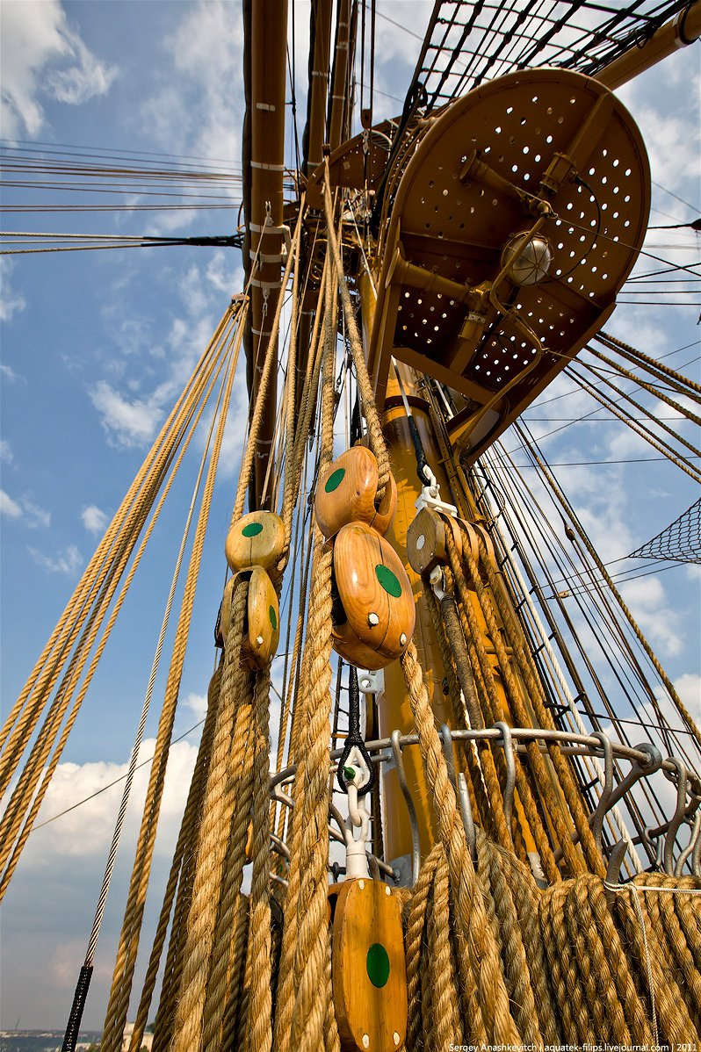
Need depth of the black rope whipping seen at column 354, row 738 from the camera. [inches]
approximately 53 inches
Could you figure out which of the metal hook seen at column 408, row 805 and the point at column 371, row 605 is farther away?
the metal hook seen at column 408, row 805
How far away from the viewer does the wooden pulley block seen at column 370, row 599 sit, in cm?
approximately 117 centimeters
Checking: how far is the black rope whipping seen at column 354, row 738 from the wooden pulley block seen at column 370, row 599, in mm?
approximately 348 millimeters
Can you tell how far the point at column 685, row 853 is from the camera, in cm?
approximately 153 centimeters
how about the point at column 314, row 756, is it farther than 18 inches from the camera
yes
